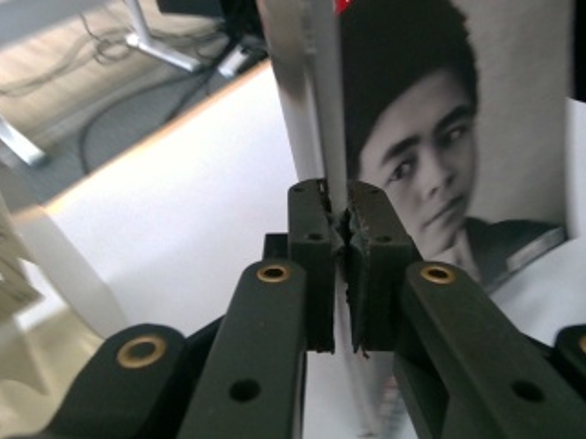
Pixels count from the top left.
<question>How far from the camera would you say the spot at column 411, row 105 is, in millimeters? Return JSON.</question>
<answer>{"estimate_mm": 157}</answer>
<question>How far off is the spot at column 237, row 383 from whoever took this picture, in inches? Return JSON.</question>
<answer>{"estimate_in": 2.0}</answer>
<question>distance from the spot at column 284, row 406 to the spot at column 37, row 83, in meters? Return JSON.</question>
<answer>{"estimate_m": 2.310}</answer>
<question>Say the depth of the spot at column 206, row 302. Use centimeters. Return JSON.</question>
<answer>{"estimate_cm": 31.6}</answer>
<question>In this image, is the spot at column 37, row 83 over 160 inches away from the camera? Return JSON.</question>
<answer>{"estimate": false}</answer>
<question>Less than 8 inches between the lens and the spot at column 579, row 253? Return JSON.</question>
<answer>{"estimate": false}</answer>
